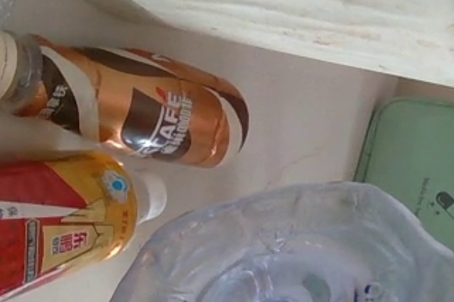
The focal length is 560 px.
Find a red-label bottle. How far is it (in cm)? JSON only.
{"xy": [2, 227], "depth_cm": 21.1}
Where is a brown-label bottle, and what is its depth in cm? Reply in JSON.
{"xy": [129, 107], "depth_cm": 27.1}
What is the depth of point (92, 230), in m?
0.253
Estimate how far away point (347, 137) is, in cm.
66.8
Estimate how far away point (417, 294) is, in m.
0.075
